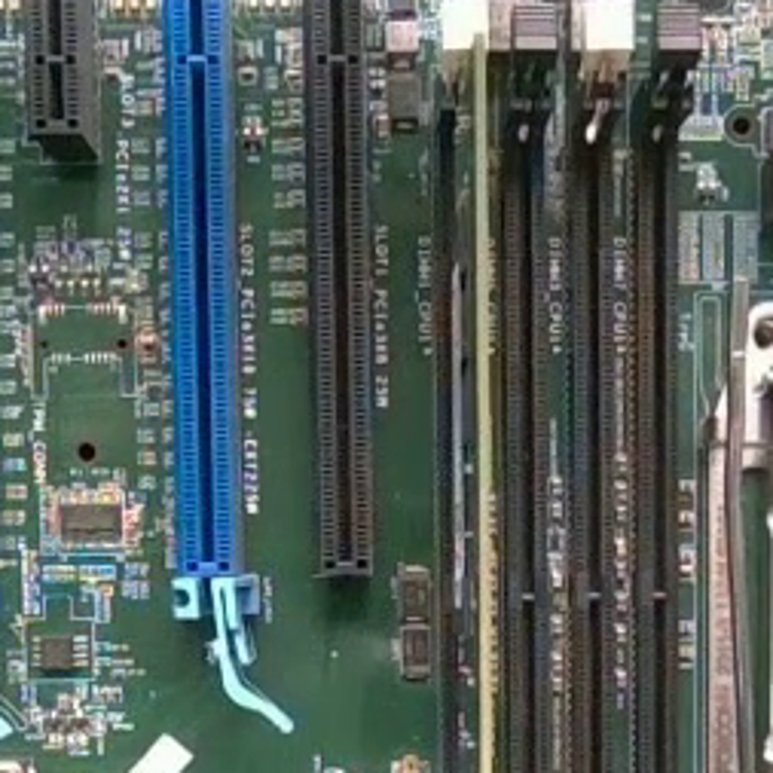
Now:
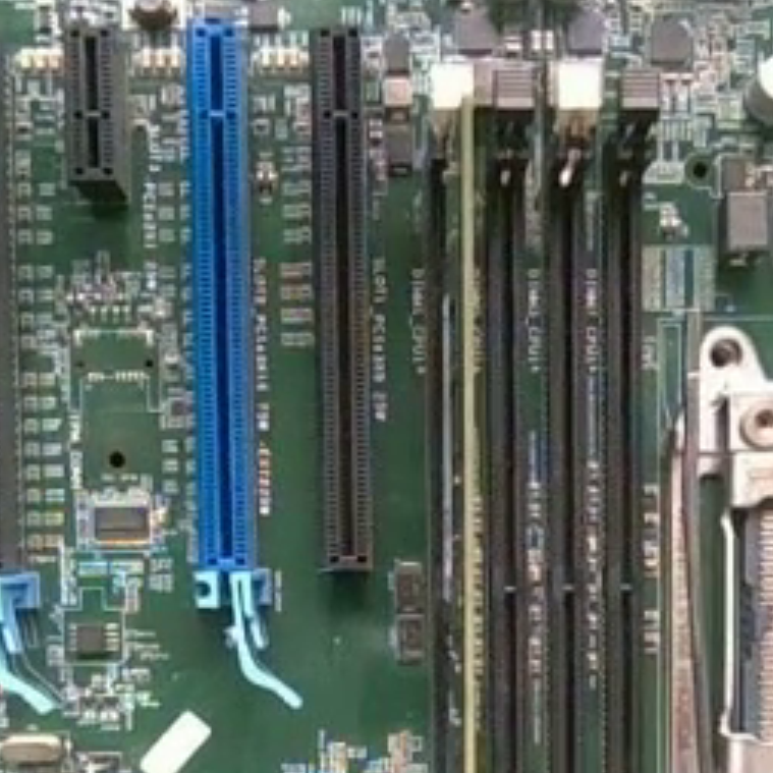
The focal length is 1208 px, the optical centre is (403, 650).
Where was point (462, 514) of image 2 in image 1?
[476, 513]
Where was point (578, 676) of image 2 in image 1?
[605, 695]
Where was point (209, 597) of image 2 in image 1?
[188, 606]
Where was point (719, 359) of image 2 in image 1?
[763, 338]
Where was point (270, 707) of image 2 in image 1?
[258, 730]
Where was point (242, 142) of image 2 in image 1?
[226, 92]
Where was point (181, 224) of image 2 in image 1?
[158, 186]
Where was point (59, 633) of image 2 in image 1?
[21, 647]
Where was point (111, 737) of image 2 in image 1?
[79, 764]
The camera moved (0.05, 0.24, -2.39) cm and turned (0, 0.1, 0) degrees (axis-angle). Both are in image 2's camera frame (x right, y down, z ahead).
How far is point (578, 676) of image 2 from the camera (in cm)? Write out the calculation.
In image 1: (605, 695)
Lens distortion: small
With the camera's turn undone = (605, 695) rotated by (0, -0.1, 0) degrees = (603, 695)
Disparity in x = 603 - 578 = 25 px
Pixels from centre = 603 - 403 = 200 px
Depth = (focal length * move right - pixels from centre * move ahead) / disparity = (1208 * 0.05 - 200 * (-2.39)) / 25 = (60.4 - (-478)) / 25 = 538.4 / 25 = 21.5 cm
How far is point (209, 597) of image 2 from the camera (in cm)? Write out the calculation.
In image 1: (188, 606)
Lens distortion: small
With the camera's turn undone = (188, 606) rotated by (0, -0.1, 0) degrees = (186, 606)
Disparity in x = 186 - 209 = -23 px
Pixels from centre = 186 - 403 = -217 px
Depth = (focal length * move right - pixels from centre * move ahead) / disparity = (1208 * 0.05 - (-217) * (-2.39)) / (-23) = (60.4 - 518.63) / (-23) = -458.23 / (-23) = 19.9 cm
